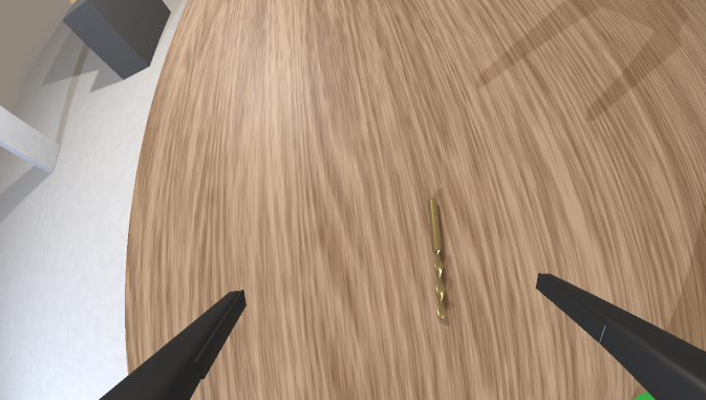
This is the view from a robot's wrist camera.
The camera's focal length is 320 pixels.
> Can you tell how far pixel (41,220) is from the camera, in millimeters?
1382 millimetres
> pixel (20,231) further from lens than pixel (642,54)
yes
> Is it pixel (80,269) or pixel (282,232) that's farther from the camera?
pixel (80,269)
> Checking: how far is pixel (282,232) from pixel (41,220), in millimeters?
2362 millimetres
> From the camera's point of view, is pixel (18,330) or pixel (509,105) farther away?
pixel (18,330)
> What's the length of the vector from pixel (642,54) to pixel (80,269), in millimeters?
2021 millimetres
